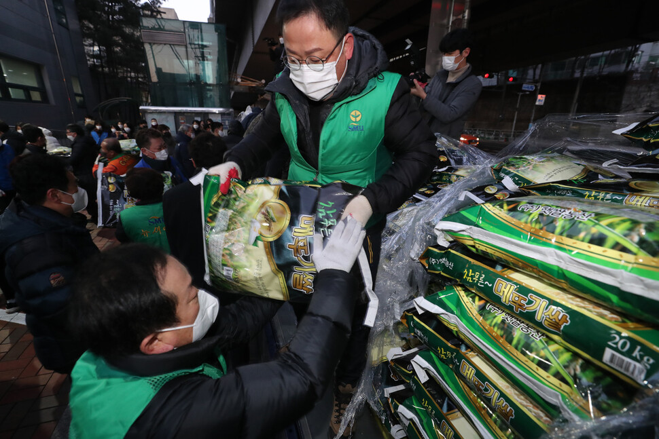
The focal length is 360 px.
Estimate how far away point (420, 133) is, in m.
1.160
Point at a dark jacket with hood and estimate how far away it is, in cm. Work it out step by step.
Position in the image: (315, 115)
Edge pixels: (264, 112), (433, 143)
Size in pixels = √((433 - 264)² + (143 - 112)²) = 172 px
True size ≈ 55.4 cm
Depth = focal length × true size / size in pixels = 360 × 55.4 / 172 = 116.0 cm
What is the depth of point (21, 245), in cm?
143.1
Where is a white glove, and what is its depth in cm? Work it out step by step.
Position in the image: (339, 246)
Edge pixels: (316, 269), (361, 225)
Size in pixels = √((361 - 316)² + (269 - 225)²) = 63 px
True size ≈ 16.4 cm
Depth = focal length × true size / size in pixels = 360 × 16.4 / 63 = 93.7 cm
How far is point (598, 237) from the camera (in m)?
0.810
